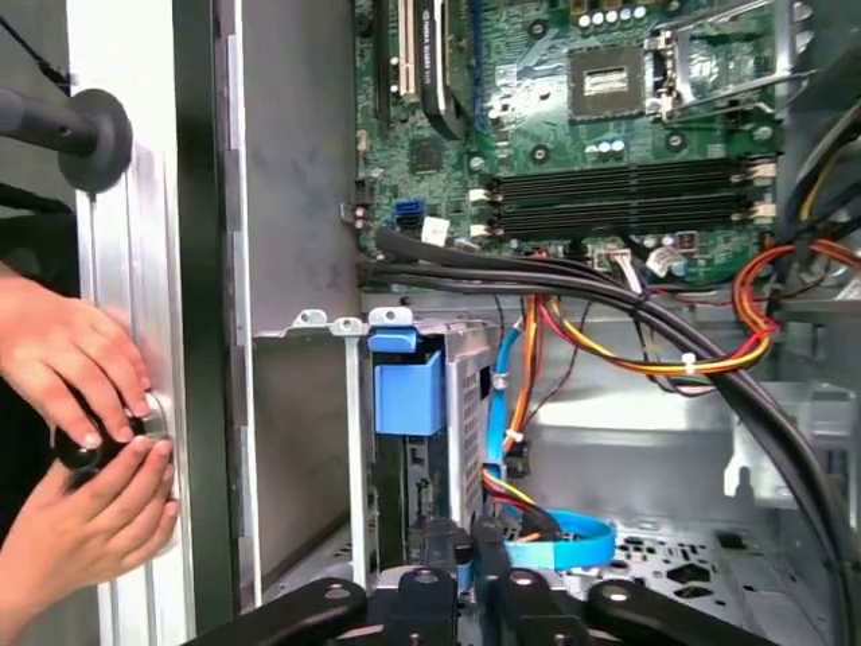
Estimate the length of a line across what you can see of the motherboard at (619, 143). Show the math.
Physical size ≈ 24.4 cm
Endpoints: (357, 143), (779, 143)
Size in the image = 779 - 357 = 422 px
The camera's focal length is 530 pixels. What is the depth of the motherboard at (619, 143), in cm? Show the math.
Depth = focal length · physical size / size in the image = 530 · 24.4 / 422 = 30.6 cm
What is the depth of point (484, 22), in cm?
32.5
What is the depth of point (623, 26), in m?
0.300
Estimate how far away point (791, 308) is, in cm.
25.6
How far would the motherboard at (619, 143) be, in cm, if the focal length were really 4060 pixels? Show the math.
Depth = focal length · physical size / size in the image = 4060 · 24.4 / 422 = 234.7 cm
